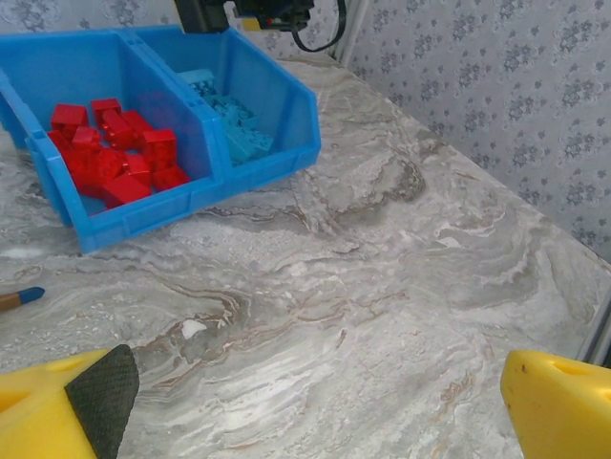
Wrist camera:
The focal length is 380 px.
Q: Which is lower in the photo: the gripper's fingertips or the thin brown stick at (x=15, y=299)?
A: In the photo, the gripper's fingertips appear lower than the thin brown stick at (x=15, y=299).
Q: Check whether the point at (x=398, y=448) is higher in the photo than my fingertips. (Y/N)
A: N.
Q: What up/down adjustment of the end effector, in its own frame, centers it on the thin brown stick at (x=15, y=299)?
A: Go 11.7cm down.
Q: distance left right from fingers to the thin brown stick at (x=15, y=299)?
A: It's 25.3cm left.
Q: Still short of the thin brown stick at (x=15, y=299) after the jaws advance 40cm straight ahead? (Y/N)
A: N
